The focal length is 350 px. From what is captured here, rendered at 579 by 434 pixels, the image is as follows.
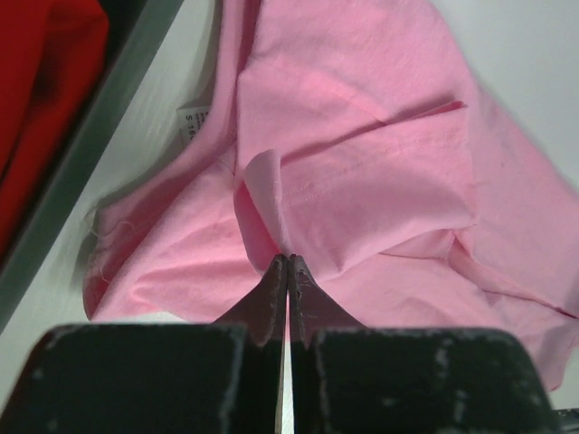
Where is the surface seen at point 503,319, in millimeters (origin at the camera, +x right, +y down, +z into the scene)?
(216, 104, 361)

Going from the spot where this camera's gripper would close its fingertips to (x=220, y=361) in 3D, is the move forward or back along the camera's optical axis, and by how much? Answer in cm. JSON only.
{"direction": "back", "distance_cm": 11.5}

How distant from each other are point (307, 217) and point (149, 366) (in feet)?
0.578

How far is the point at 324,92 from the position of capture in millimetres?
189

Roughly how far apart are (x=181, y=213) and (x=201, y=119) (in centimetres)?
4.6

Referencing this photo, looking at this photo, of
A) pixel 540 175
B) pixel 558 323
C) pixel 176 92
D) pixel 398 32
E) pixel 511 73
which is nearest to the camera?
pixel 176 92

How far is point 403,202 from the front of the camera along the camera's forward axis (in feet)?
0.760

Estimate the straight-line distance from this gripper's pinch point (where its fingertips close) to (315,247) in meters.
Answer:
0.064

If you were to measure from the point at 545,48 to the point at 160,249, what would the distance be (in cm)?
31.0

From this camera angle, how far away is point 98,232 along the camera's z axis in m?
0.164

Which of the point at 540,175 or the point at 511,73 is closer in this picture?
the point at 511,73

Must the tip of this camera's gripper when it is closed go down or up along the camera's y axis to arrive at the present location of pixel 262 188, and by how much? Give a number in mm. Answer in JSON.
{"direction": "up", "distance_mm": 29}

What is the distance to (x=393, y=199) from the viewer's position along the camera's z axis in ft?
0.752

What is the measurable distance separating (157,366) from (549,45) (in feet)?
1.147

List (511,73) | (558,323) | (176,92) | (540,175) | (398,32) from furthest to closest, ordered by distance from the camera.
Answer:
(558,323), (540,175), (511,73), (398,32), (176,92)

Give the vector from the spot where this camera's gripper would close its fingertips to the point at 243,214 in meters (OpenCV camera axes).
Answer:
(-0.018, -0.019, 0.004)

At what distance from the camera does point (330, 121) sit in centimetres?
19.6

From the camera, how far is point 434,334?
36 millimetres

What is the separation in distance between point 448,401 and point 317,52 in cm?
17.8

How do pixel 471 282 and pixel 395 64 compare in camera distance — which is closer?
pixel 395 64

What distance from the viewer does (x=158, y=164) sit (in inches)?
6.70

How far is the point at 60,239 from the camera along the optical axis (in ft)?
0.530

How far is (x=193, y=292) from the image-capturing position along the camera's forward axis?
19.0cm

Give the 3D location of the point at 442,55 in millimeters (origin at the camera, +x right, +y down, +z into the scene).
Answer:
(89, -95, 210)

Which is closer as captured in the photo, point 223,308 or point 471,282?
point 223,308

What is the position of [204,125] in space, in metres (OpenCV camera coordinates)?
(-0.039, -0.042, 0.164)

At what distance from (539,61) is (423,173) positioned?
0.140m
